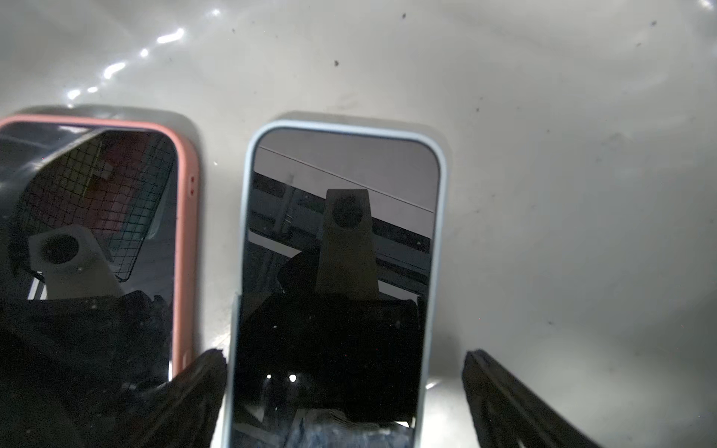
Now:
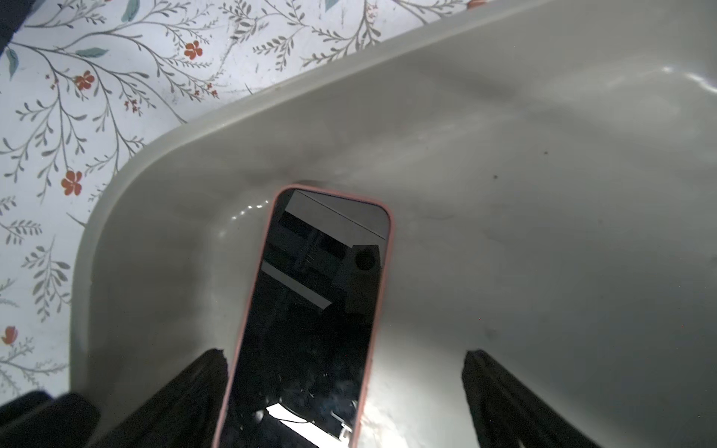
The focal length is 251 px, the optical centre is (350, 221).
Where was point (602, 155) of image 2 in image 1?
[474, 13]
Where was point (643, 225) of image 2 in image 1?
[526, 110]
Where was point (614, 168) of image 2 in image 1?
[490, 31]
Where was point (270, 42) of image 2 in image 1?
out of view
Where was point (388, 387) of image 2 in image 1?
hidden
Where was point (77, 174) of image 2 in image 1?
out of view
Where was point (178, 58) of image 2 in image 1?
out of view
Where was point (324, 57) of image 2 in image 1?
out of view
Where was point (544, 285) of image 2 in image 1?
[405, 212]
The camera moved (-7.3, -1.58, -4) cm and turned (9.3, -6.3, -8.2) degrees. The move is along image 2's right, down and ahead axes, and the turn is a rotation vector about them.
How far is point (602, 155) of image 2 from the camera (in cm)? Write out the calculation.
Match in image 1: (474, 13)
Lens distortion: small, but non-square pixels can throw off triangulation
Estimated depth ≈ 13.9 cm
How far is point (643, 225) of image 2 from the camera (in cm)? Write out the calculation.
Match in image 1: (526, 110)
Lens distortion: small, but non-square pixels can throw off triangulation
Estimated depth ≈ 13.3 cm
